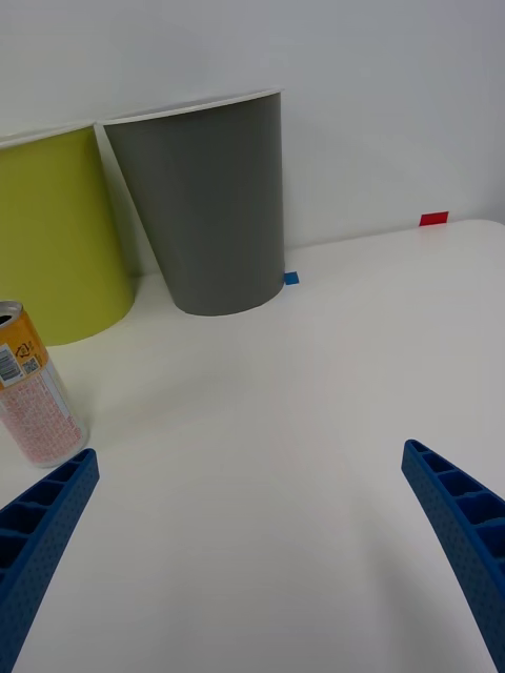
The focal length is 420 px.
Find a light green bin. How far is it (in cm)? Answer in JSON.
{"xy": [54, 237], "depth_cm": 44.7}
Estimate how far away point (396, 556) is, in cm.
24.0
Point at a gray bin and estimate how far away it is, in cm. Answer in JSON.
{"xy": [205, 205], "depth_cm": 42.2}
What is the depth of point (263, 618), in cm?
22.3
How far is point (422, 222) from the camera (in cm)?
65.0
